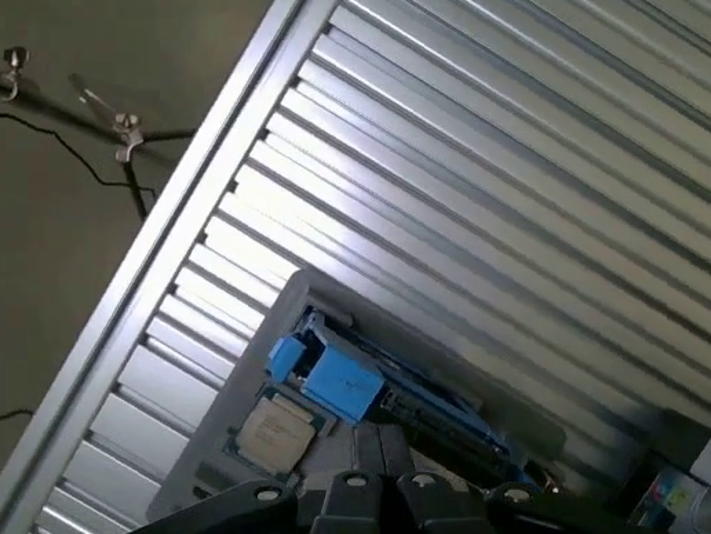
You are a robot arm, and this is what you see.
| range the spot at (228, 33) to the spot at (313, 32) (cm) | 98.3 |
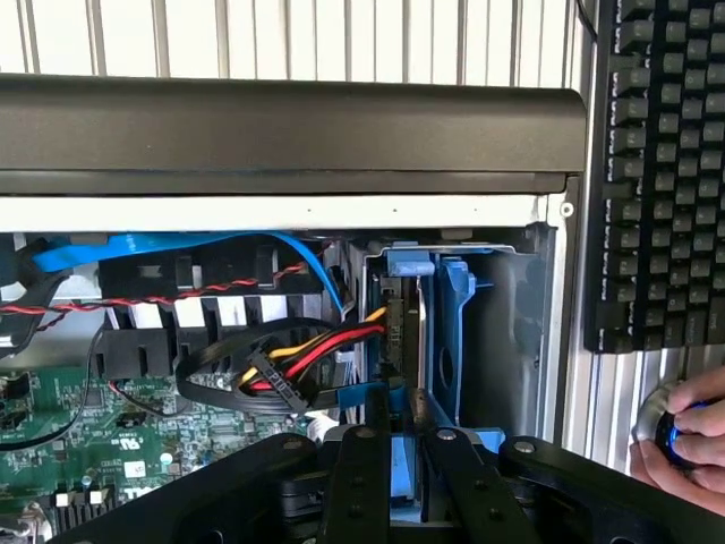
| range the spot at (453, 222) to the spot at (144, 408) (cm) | 24.3 |
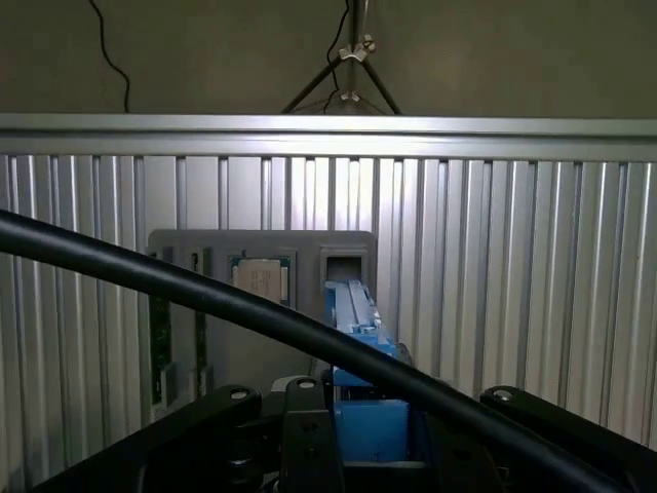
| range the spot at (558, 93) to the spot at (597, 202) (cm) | 105.3 |
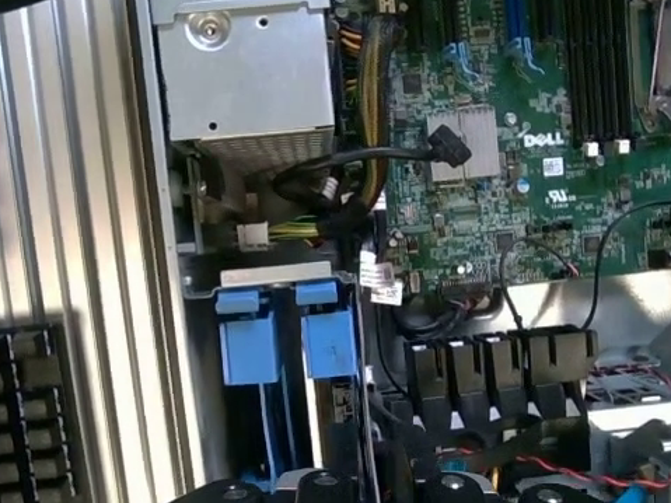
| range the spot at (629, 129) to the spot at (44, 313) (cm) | 40.9 |
